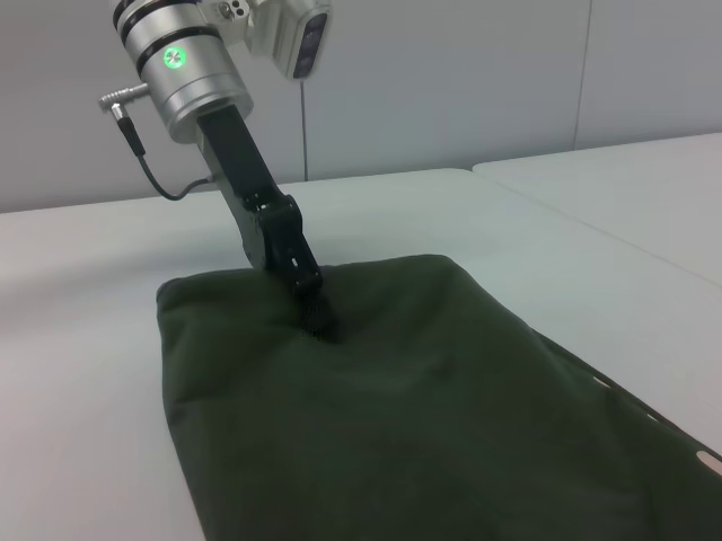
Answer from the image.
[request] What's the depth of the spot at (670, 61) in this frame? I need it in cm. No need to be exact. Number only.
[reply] 98
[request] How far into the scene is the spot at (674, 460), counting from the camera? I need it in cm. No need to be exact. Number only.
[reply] 33
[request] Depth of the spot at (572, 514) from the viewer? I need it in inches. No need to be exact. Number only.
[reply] 12
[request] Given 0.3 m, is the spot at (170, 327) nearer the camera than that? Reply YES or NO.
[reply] NO
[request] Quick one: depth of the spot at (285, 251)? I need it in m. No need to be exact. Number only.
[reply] 0.47
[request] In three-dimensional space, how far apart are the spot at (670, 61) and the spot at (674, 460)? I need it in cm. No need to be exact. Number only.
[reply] 80
